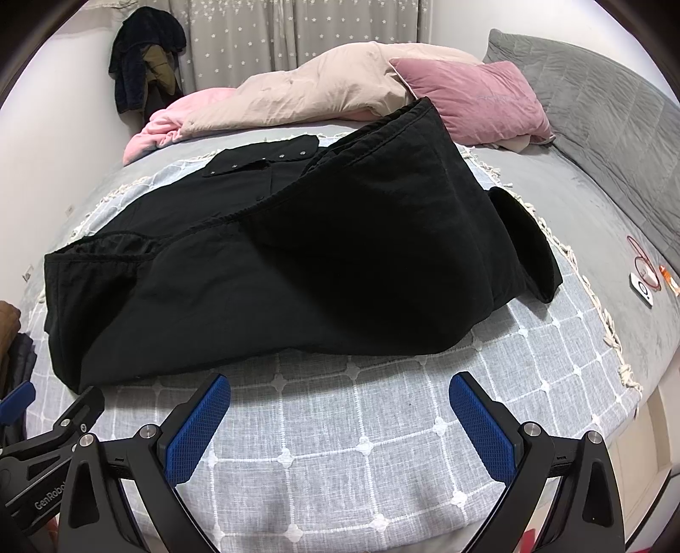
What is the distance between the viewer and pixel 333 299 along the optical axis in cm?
22.9

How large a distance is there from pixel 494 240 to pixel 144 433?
263 mm

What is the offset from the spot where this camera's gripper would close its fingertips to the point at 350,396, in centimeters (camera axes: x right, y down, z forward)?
(0.7, 5.3, 9.7)

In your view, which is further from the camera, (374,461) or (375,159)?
(374,461)

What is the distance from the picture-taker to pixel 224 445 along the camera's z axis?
0.193m

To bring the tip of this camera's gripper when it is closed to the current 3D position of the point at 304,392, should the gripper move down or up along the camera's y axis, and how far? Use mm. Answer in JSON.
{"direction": "down", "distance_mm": 50}

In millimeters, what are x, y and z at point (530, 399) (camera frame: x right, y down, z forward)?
(202, 108, 212)

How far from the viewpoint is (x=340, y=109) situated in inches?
27.17

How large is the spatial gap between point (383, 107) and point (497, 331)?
30.43 inches

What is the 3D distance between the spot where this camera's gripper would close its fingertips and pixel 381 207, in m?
0.097

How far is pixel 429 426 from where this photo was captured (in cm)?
20.6

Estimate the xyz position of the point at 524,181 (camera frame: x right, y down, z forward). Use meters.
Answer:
(0.491, -0.314, 0.526)

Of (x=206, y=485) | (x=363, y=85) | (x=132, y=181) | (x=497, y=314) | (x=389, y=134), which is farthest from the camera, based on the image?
(x=363, y=85)

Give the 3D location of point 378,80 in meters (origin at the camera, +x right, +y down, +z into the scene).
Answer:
(0.128, -0.745, 0.663)

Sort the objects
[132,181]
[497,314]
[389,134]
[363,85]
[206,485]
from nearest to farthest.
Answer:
1. [389,134]
2. [206,485]
3. [497,314]
4. [132,181]
5. [363,85]

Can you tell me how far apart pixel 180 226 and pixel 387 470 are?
0.436 meters

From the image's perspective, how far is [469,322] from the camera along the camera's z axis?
0.711 ft

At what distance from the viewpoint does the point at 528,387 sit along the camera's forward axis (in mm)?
220

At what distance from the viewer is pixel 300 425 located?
0.689ft

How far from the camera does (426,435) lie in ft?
0.659

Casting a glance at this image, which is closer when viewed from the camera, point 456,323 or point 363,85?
point 456,323

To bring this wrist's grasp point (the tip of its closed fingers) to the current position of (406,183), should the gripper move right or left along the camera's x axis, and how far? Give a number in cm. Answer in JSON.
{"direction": "right", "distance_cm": 3.8}

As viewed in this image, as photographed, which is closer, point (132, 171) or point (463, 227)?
point (463, 227)

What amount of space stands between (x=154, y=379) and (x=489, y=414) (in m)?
0.305

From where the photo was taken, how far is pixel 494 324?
0.880 ft

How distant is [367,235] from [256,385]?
0.169 m

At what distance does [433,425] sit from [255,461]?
16.1 centimetres
